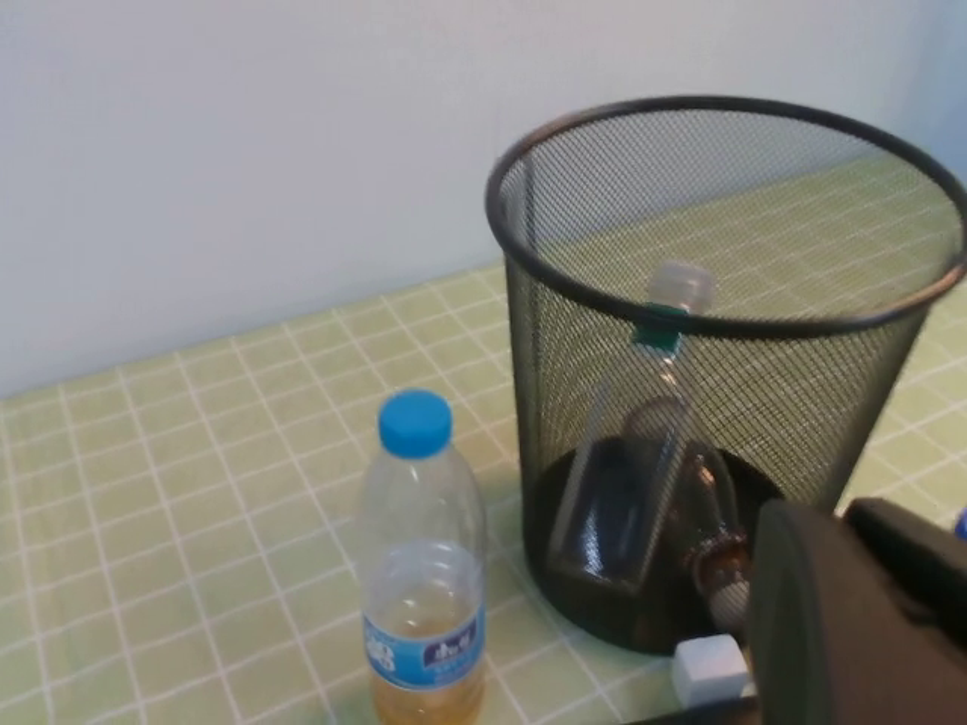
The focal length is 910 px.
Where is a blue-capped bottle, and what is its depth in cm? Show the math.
Position in the image: (420, 521)
Endpoints: (358, 557), (484, 557)
Apparent size = 484 − 358 = 126 px
Real size ≈ 6.1 cm
Distance = focal length × real size ÷ apparent size = 910 × 6.1 ÷ 126 = 44.1 cm
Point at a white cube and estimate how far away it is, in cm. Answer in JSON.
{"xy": [710, 672], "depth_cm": 50.3}
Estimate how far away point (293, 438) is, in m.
0.722
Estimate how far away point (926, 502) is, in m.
0.639
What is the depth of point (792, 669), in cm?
9.8
